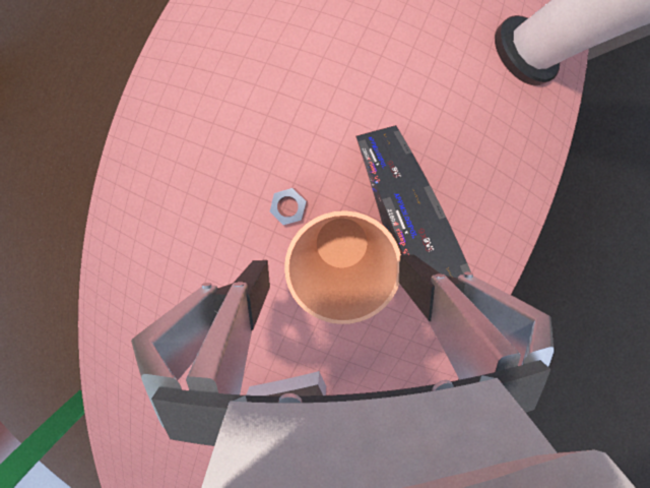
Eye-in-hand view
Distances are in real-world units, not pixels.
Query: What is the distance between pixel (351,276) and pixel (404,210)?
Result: 85 millimetres.
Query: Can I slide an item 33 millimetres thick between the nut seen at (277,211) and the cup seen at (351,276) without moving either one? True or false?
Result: False.
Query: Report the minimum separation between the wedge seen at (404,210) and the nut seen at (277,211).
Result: 65 millimetres.
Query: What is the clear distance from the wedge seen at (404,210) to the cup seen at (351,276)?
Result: 6 millimetres.
